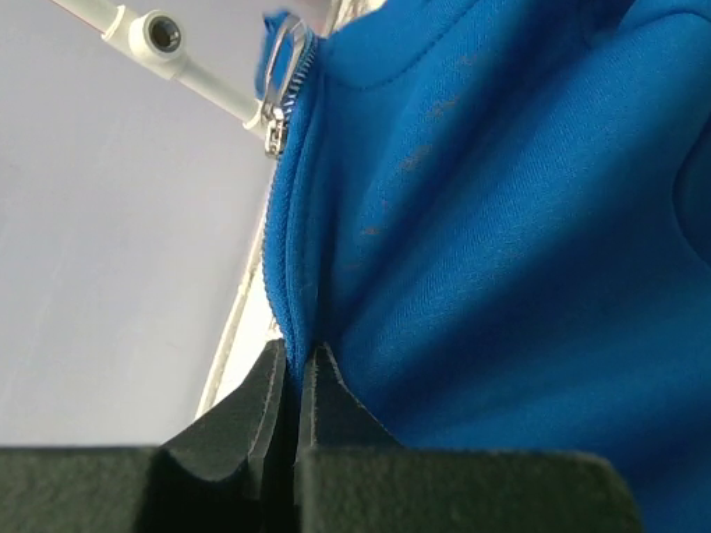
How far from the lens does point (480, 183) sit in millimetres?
167

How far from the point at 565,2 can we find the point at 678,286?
3.97 inches

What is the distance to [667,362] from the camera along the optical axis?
0.182 metres

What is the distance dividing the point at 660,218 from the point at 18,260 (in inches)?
24.97

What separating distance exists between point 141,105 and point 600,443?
2.260ft

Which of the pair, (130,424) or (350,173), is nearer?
(350,173)

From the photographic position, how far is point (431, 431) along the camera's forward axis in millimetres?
157

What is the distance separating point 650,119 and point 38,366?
0.654 m

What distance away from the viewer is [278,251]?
13.5 cm

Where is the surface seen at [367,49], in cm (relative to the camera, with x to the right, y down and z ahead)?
(0.4, -7.2, 18.4)

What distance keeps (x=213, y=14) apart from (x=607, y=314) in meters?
0.759

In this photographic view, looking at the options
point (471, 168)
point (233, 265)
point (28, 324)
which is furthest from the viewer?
point (233, 265)

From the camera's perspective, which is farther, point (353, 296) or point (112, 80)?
point (112, 80)

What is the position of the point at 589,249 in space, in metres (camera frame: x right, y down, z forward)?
(0.070, -0.005, 0.169)

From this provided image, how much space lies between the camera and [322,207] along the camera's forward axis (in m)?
0.150

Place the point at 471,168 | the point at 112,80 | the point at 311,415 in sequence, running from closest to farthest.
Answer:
the point at 311,415, the point at 471,168, the point at 112,80

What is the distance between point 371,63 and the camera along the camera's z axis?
0.593 feet

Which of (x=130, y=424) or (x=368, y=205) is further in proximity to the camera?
(x=130, y=424)

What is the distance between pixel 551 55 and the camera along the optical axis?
7.04 inches

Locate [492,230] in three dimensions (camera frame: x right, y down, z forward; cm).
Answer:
(3.9, -1.0, 16.0)

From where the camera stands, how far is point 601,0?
0.186 m

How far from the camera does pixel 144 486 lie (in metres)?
0.036

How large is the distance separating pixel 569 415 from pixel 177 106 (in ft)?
2.280
